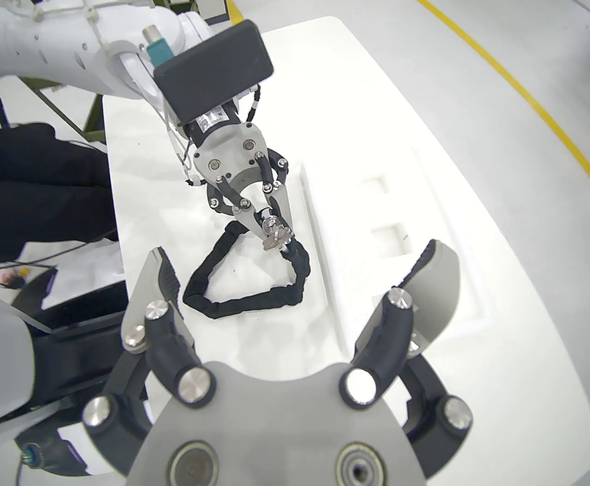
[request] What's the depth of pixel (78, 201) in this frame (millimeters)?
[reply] Around 551 millimeters
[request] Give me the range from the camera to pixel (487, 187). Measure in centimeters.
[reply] Around 103.4 centimeters
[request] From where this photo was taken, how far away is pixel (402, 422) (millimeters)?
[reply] Around 279 millimeters
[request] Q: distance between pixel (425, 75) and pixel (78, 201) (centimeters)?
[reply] Around 183.7 centimeters
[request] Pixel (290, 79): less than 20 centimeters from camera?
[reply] No
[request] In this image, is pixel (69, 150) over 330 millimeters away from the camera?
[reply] Yes
